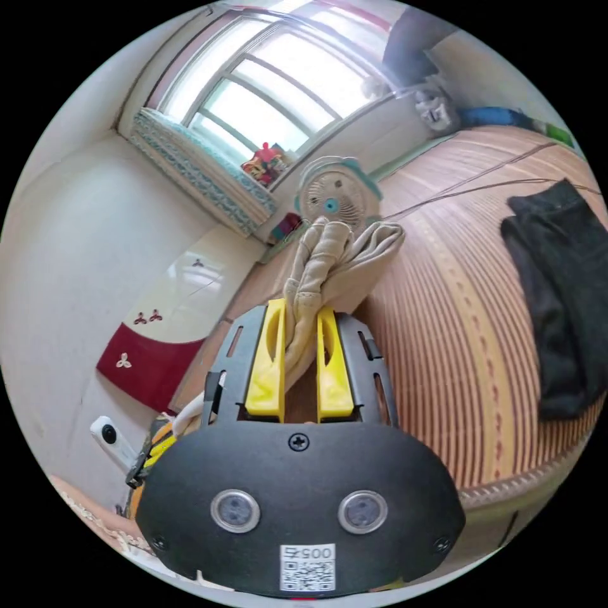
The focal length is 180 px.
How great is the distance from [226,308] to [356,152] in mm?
1823

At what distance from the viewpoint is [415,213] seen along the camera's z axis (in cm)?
50.3

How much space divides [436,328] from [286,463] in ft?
1.102

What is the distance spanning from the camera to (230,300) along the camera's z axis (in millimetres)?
1496

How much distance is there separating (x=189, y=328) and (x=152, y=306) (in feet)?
1.083

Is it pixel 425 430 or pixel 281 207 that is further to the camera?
pixel 281 207

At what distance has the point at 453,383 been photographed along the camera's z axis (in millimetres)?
199

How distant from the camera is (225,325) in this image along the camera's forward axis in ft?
4.333

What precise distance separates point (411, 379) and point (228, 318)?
4.505ft

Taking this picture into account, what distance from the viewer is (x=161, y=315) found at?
1.045 m

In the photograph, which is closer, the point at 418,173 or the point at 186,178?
the point at 418,173

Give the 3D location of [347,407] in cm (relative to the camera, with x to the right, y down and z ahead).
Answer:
(1.6, 3.8, 6.0)

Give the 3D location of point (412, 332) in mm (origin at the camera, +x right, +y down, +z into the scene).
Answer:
(208, 47, 306)

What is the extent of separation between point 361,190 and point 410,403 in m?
0.629

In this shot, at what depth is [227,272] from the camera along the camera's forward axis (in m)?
1.605

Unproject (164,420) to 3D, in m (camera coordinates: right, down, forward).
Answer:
(-0.745, 0.599, 0.649)

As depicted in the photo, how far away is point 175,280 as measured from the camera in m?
1.220

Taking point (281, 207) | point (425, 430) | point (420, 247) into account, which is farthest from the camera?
point (281, 207)

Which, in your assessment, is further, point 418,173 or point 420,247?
point 418,173

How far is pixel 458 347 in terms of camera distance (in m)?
0.221

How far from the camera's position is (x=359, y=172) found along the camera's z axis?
48.8 centimetres

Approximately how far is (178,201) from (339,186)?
1.955 meters

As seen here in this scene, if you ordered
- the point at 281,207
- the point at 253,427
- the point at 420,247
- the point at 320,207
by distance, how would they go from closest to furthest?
the point at 253,427 → the point at 420,247 → the point at 320,207 → the point at 281,207
